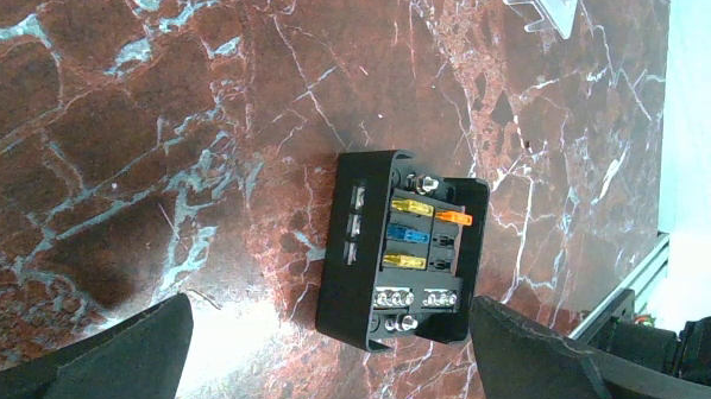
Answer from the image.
finger-to-blue fuse at 395,232 gap: 2.8 in
fingertip-to-yellow fuse at 410,207 lateral offset: right by 1.6 in
